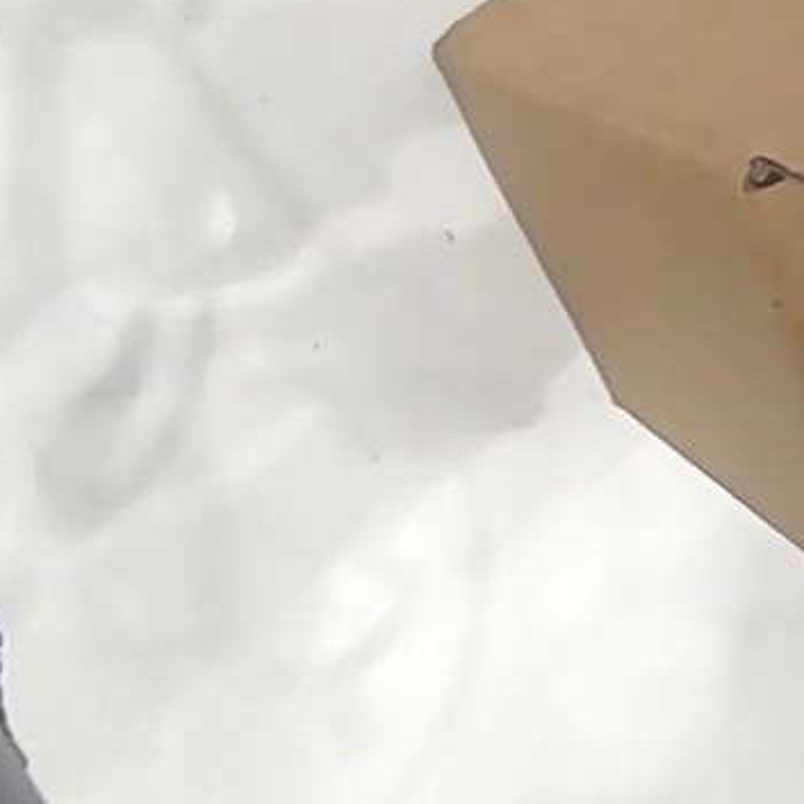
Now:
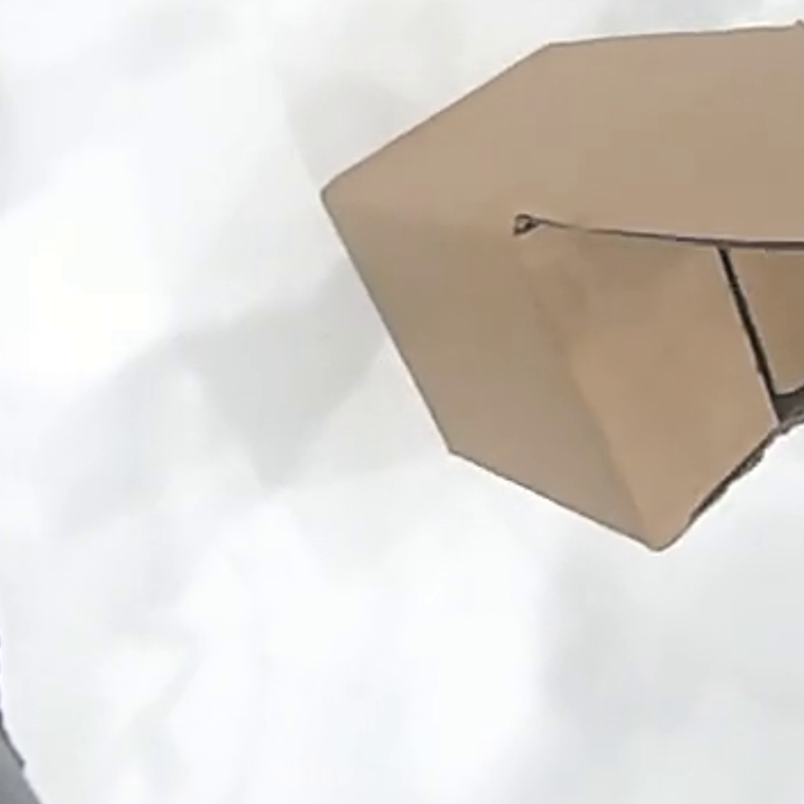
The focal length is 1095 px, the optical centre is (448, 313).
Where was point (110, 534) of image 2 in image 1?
[150, 531]
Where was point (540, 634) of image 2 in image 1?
[722, 606]
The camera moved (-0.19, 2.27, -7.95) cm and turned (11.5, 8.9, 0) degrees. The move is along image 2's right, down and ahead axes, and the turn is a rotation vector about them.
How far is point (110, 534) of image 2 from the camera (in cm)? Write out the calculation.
Same point in image 1: (150, 531)
Lens distortion: small
With the camera's turn undone = (150, 531) rotated by (-11.5, -8.9, 0) degrees = (-70, 794)
Parallax in y = 794 - 534 = 260 px
Pixels from centre = 794 - 313 = 481 px
Depth = (focal length * move down - pixels from centre * move ahead) / parallax = (1095 * 2.27 - 481 * (-7.95)) / 260 = (2485.65 - (-3823.95)) / 260 = 6309.6 / 260 = 24.3 cm
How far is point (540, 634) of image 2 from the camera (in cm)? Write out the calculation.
Same point in image 1: (722, 606)
Lens distortion: small
With the camera's turn undone = (722, 606) rotated by (-11.5, -8.9, 0) degrees = (560, 847)
Parallax in y = 847 - 634 = 213 px
Pixels from centre = 847 - 313 = 534 px
Depth = (focal length * move down - pixels from centre * move ahead) / parallax = (1095 * 2.27 - 534 * (-7.95)) / 213 = (2485.65 - (-4245.3)) / 213 = 6730.95 / 213 = 31.6 cm
